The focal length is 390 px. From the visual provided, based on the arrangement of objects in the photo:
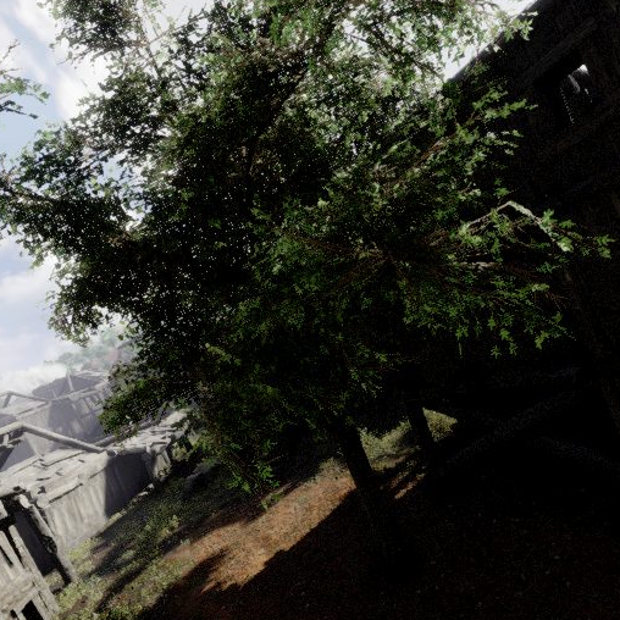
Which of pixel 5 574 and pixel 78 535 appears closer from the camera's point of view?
pixel 5 574

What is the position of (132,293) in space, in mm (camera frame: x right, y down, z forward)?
(-3765, -316, 8185)

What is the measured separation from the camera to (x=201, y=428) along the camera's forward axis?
104ft

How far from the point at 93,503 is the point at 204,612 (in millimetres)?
12762

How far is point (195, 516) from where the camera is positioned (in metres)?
15.3

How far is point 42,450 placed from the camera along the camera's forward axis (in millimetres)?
39997

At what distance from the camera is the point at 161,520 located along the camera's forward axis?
15.1 meters

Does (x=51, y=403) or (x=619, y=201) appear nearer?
(x=619, y=201)

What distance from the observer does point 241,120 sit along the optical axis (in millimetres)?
4314

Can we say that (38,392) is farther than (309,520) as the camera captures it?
Yes

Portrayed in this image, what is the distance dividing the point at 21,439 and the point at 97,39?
21561 millimetres

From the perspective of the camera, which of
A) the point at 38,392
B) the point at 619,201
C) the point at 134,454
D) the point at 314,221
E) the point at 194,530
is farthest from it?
the point at 38,392

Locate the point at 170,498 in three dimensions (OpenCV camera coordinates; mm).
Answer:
(-7018, 9472, 18613)

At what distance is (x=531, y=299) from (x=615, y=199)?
2.01 metres

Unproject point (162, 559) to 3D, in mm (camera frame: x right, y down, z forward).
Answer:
(-5228, 8865, 13000)

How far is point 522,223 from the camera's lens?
3017 millimetres

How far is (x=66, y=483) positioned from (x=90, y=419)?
34459mm

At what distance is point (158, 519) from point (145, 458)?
20.9 ft

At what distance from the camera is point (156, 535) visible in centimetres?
1518

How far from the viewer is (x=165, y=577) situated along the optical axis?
1157 cm

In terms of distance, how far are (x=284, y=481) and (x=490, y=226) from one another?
12385 millimetres

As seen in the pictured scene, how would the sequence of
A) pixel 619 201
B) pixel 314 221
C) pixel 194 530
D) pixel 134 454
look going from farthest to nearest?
pixel 134 454 > pixel 194 530 > pixel 619 201 > pixel 314 221

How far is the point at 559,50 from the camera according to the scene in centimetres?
640
